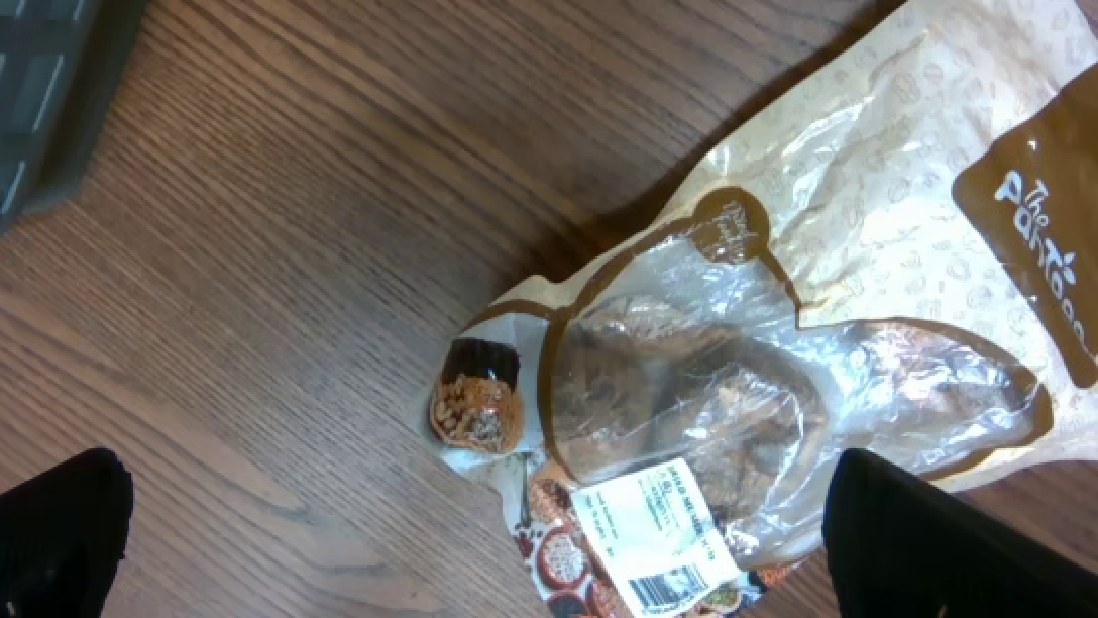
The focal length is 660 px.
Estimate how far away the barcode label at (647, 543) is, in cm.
22.0
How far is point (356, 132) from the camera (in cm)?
23.4
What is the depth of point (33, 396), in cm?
28.4
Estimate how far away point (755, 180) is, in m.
0.20
